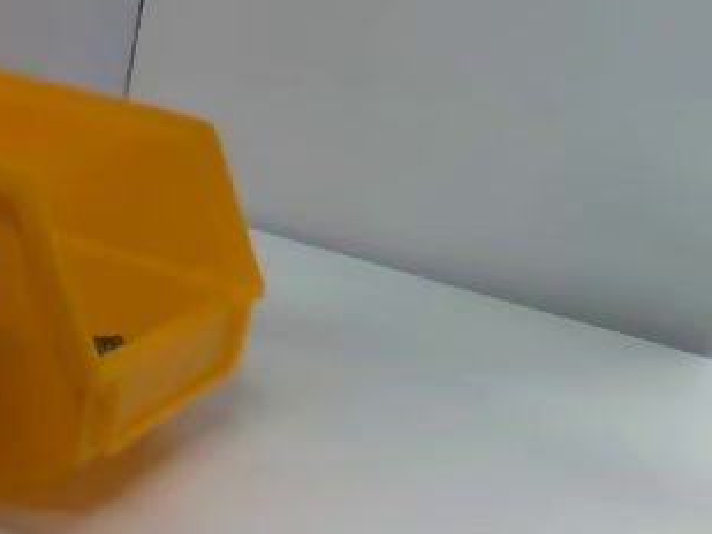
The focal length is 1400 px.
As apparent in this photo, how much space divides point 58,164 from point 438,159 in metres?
0.337

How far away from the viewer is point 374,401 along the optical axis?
64.2 centimetres

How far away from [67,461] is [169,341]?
2.19 inches

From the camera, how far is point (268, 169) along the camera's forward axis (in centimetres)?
90.7

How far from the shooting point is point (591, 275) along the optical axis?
0.847 m

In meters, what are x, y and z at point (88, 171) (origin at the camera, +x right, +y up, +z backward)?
(-0.109, 0.039, -0.574)

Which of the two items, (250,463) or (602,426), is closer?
(250,463)

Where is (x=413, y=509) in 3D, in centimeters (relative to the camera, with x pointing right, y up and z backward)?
(2.2, -9.2, -54.1)

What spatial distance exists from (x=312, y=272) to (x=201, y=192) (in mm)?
268

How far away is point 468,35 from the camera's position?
0.847 meters

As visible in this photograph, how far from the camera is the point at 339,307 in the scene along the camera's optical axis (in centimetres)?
76.6

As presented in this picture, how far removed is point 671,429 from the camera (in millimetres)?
685

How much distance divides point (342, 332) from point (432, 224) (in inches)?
6.61

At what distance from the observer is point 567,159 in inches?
33.06

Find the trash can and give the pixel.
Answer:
(74, 238)

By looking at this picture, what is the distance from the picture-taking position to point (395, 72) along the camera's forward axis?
2.843 feet

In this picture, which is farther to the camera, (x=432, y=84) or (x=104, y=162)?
(x=432, y=84)

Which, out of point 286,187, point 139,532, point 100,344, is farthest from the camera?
point 286,187
